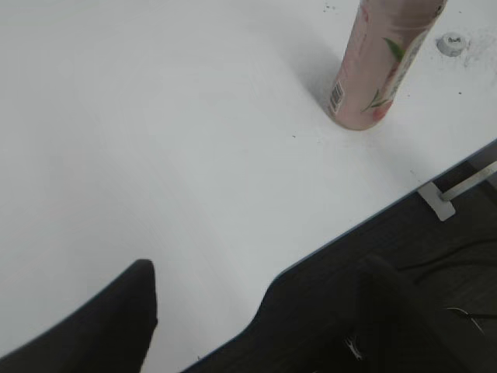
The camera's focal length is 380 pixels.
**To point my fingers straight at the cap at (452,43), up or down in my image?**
Shift up.

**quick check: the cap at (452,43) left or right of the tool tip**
Right, that's it.

